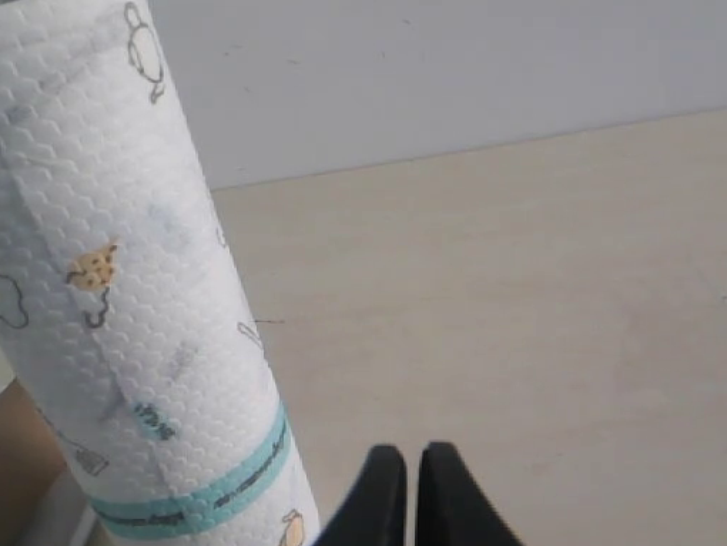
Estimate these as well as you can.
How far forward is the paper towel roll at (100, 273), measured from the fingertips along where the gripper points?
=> 99 mm
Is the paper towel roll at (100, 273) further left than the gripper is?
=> Yes
